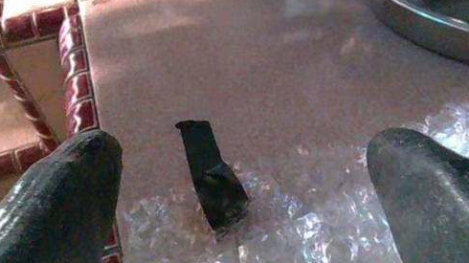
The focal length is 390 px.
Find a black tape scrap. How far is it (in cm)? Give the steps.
Location: (210, 175)
Opposite edges: (191, 180), (226, 162)
Apparent size = √((226 − 191)² + (180 − 162)²) = 39 px
Real size ≈ 1.6 cm
Depth = focal length × real size / apparent size = 390 × 1.6 / 39 = 16.0 cm
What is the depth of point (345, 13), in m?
0.220
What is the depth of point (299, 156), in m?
0.156
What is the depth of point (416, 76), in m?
0.184
